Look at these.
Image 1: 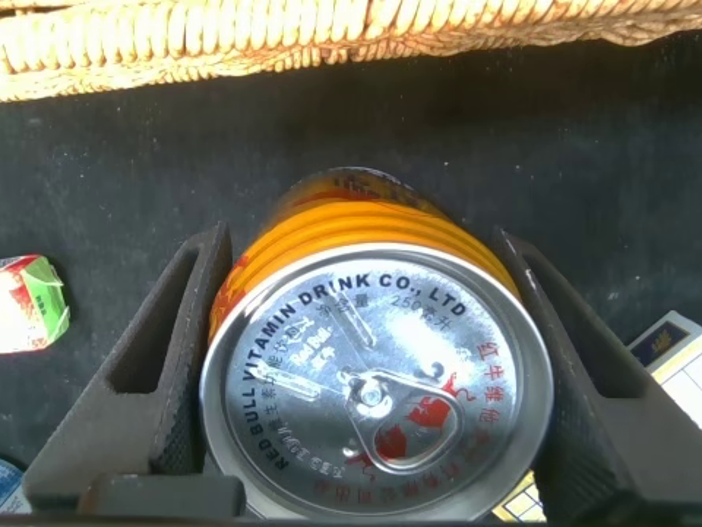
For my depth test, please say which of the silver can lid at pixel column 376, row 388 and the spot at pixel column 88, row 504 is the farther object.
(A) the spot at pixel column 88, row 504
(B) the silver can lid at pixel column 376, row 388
(B) the silver can lid at pixel column 376, row 388
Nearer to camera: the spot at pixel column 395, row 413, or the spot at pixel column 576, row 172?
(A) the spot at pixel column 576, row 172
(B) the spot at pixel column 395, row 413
(B) the spot at pixel column 395, row 413
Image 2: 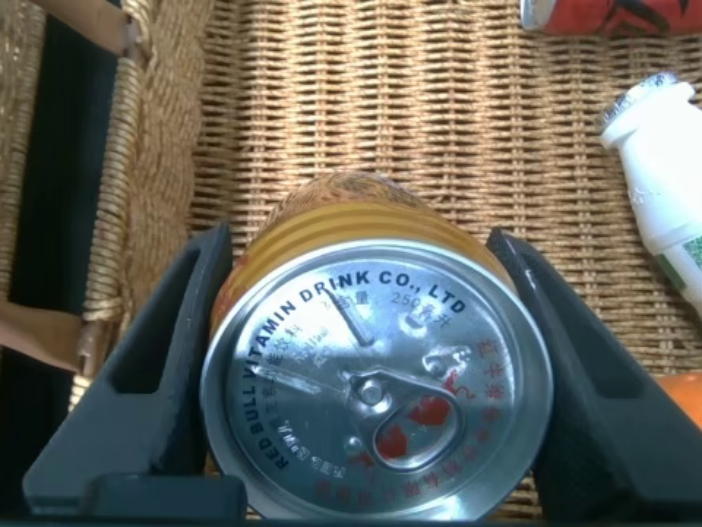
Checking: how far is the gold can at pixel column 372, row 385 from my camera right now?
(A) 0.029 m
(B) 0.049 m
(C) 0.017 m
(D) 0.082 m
(D) 0.082 m
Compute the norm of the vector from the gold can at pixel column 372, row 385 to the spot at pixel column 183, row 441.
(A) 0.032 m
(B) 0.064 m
(A) 0.032 m
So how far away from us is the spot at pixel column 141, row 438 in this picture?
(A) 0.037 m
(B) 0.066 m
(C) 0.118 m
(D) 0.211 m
(B) 0.066 m
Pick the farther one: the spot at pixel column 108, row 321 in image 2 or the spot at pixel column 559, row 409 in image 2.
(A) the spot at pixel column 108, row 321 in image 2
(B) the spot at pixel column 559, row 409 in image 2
(A) the spot at pixel column 108, row 321 in image 2
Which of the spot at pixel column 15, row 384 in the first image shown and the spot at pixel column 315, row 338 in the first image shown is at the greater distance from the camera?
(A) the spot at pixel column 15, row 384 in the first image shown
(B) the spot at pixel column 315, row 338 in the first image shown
(A) the spot at pixel column 15, row 384 in the first image shown
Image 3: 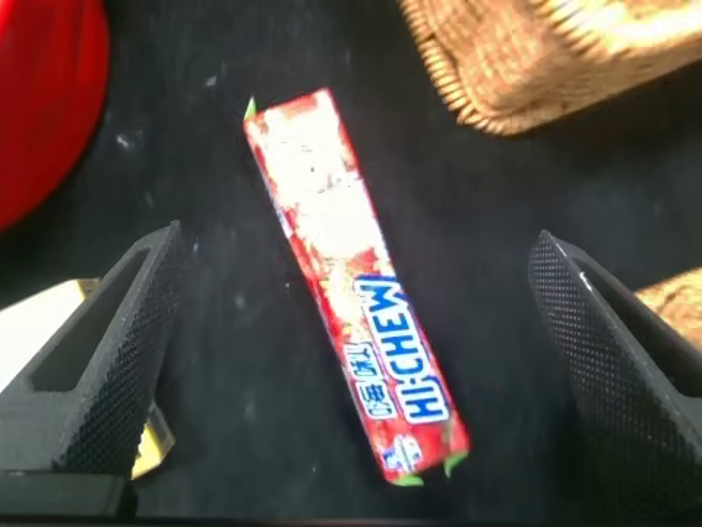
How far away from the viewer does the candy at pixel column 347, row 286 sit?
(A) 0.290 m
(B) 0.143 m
(B) 0.143 m
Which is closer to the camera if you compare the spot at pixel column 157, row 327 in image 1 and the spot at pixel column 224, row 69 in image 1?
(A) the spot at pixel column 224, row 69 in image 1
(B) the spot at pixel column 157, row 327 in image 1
(B) the spot at pixel column 157, row 327 in image 1
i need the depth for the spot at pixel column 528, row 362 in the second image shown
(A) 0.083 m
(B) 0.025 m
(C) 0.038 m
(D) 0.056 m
(A) 0.083 m
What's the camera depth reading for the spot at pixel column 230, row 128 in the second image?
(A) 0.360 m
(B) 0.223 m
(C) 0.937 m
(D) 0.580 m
(B) 0.223 m
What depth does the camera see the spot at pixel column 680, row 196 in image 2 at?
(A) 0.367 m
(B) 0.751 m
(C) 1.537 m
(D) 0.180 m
(D) 0.180 m
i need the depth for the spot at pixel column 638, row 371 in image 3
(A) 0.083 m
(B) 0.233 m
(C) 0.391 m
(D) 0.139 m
(A) 0.083 m
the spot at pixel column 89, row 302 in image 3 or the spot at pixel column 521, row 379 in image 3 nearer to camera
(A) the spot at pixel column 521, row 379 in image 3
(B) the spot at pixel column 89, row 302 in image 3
(B) the spot at pixel column 89, row 302 in image 3
